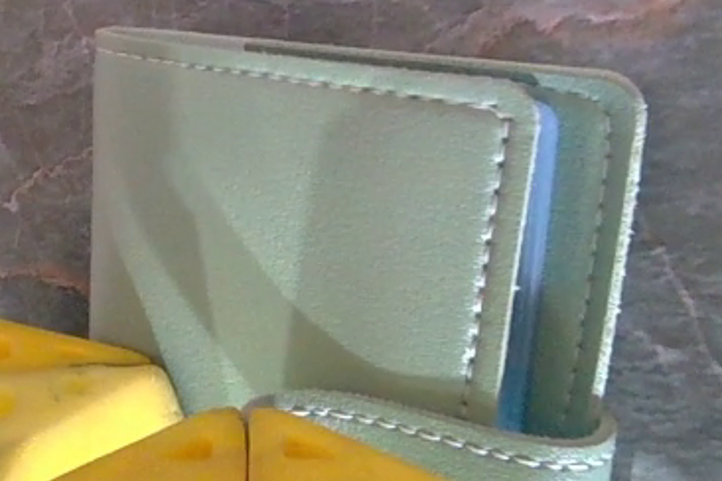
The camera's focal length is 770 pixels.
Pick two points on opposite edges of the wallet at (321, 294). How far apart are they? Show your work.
True size ≈ 7.8 cm
Opposite edges: (90, 273), (615, 322)
Size in pixels = √((615 - 90)² + (322 - 273)²) = 527 px
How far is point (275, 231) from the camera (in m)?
0.103
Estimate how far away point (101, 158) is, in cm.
12.3
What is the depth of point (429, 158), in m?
0.090
